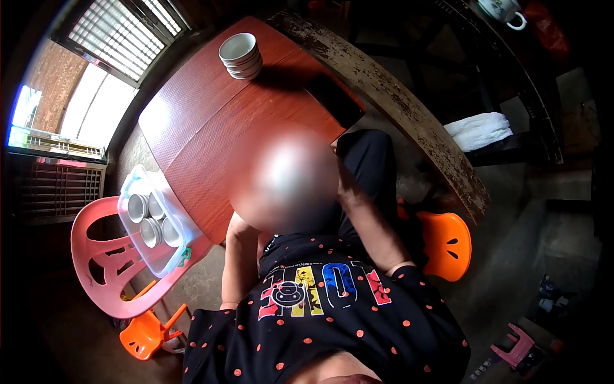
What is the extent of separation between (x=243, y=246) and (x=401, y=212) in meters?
0.71

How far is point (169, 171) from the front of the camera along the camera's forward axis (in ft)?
1.67

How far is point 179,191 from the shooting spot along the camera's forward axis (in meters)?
0.51

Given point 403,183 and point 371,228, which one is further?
point 403,183

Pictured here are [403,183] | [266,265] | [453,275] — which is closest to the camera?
[266,265]

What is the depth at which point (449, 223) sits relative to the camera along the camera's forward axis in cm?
59.5

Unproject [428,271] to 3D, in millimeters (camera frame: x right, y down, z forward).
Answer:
(553, 367, 722)

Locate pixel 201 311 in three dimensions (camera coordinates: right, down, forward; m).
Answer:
(-0.201, 0.230, 0.282)

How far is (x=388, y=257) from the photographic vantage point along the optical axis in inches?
13.45

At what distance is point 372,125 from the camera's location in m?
1.05

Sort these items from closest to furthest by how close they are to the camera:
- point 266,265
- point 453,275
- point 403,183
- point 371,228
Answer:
point 371,228, point 266,265, point 453,275, point 403,183

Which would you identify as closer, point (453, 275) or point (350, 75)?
point (350, 75)

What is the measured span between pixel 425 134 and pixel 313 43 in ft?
1.54

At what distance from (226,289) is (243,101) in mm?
484

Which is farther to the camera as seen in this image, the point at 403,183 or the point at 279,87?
the point at 403,183

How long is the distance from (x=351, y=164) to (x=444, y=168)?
33.5 cm

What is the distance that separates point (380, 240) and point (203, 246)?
0.60 metres

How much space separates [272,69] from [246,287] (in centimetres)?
57.5

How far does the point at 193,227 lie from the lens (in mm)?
554

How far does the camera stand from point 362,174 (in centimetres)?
47.6

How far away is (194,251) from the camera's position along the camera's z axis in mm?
616

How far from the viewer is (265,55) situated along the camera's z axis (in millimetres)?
503

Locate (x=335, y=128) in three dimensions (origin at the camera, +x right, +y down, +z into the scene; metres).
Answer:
(0.074, -0.164, 0.497)
